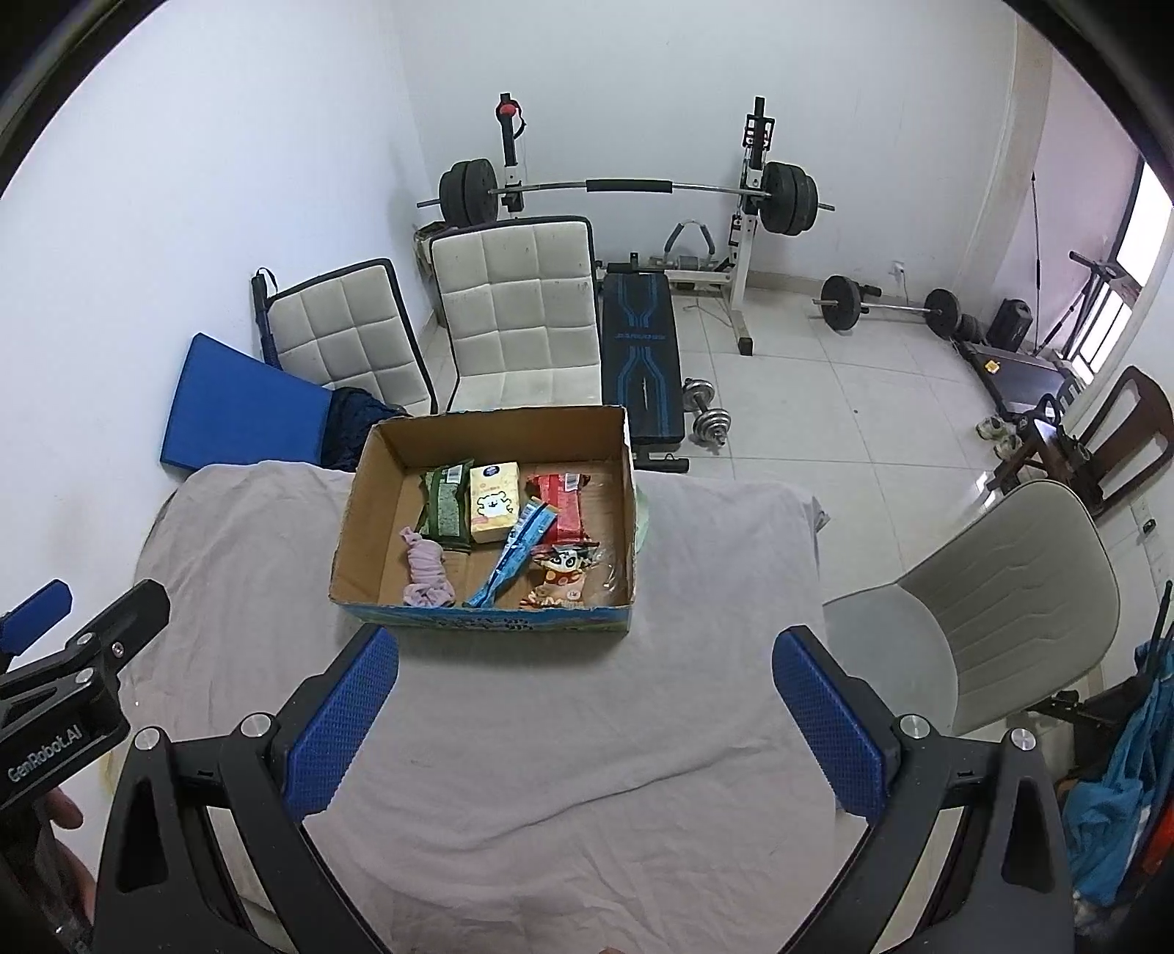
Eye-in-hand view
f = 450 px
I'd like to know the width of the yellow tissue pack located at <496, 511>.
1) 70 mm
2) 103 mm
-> 1) 70 mm
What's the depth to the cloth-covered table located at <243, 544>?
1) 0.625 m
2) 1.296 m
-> 1) 0.625 m
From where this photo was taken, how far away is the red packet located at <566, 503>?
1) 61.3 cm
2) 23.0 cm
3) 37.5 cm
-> 1) 61.3 cm
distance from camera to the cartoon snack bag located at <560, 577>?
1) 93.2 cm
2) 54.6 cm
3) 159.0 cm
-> 2) 54.6 cm
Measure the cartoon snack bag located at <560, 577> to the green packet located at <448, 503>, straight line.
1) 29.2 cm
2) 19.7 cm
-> 2) 19.7 cm
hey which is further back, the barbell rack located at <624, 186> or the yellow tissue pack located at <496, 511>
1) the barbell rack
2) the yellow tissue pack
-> 1) the barbell rack
